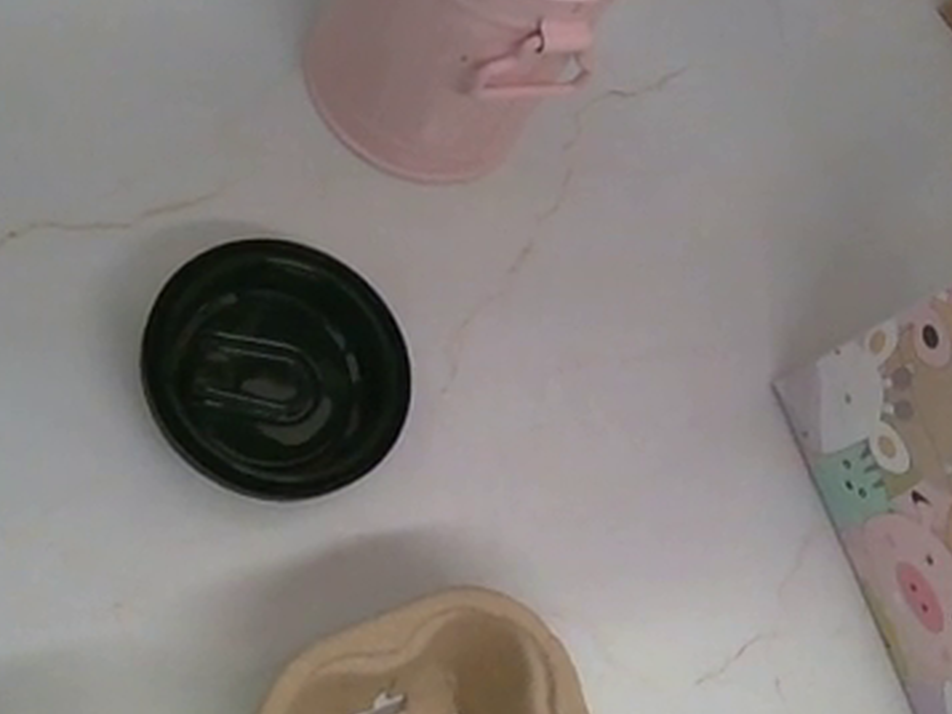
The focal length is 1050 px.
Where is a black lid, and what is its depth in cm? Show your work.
Position in the image: (278, 366)
Opposite edges: (142, 370), (409, 370)
Size in pixels = 409 - 142 = 267 px
Real size ≈ 8.8 cm
Depth = focal length · real size / size in pixels = 1050 · 8.8 / 267 = 34.6 cm
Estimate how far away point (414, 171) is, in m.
0.407
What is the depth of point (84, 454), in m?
0.336
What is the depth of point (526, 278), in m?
0.419
